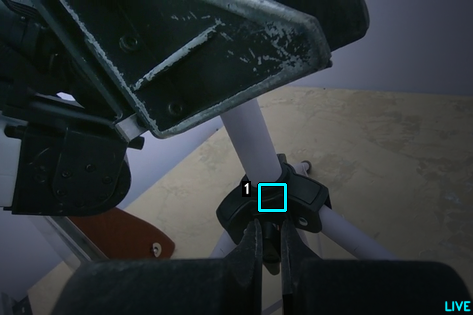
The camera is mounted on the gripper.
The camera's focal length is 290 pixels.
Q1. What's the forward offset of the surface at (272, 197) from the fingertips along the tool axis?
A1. Around 1.5 cm.

